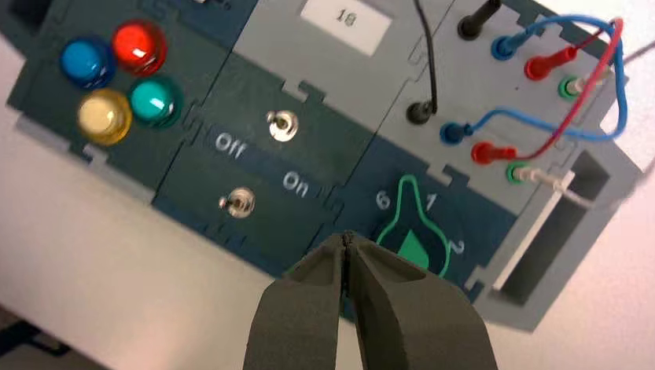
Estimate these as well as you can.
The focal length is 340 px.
1. Given point column 522, row 135 and point column 313, row 285, return the one closer to the camera.
Point column 313, row 285.
2. How far does point column 274, row 54 lie from the point of view of this shot? No need to be exact.
~20 cm.
3. How far away from the viewer does point column 581, row 76 sit? No need to be exact.
~19 cm.
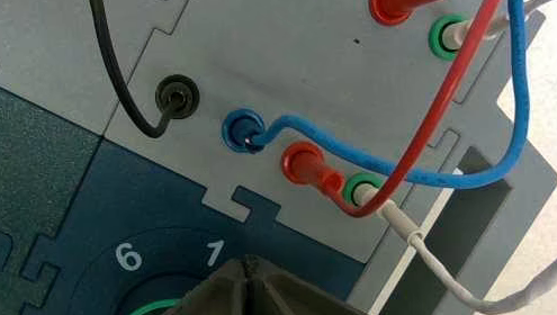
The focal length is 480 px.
4. How far does point column 59, row 71 lie from the point of view of this shot? No need to be exact.
~14 cm.
5. How far away from the viewer does point column 538, row 167 sit? No need to be exact.
~18 cm.
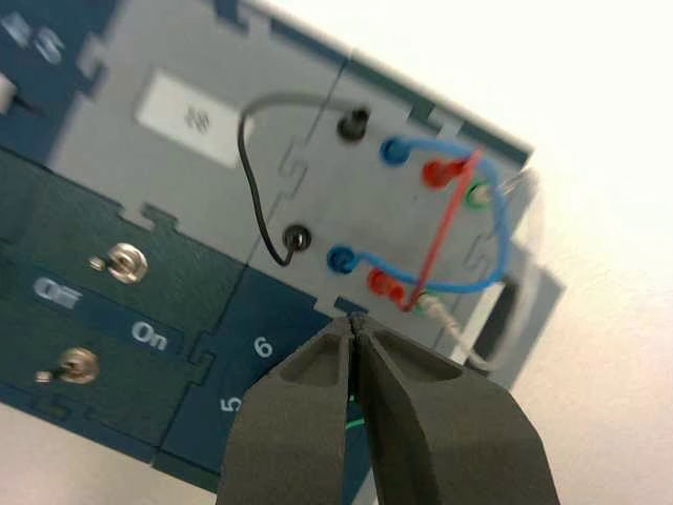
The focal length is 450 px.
6. How far does point column 300, row 245 lie from the point of view of this shot? No need to be exact.
~21 cm.
7. How far away from the viewer does point column 185, row 144 sit? No need to be exact.
~20 cm.
